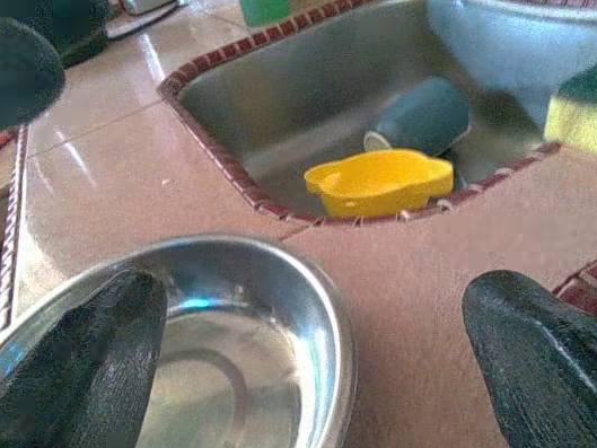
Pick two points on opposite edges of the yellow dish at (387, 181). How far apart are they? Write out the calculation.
Physical size ~ 12.5 cm
Edge pixels: (311, 192), (452, 172)
Apparent size = sqrt((452 - 311)**2 + (192 - 172)**2) = 142 px
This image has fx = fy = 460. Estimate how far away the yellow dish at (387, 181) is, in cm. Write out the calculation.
Depth = focal length * physical size / apparent size = 460 * 12.5 / 142 = 40.5 cm
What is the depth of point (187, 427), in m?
0.162
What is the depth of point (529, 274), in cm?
17.0
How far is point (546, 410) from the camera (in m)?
0.073
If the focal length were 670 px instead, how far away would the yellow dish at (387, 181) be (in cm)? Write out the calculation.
Depth = focal length * physical size / apparent size = 670 * 12.5 / 142 = 59.0 cm
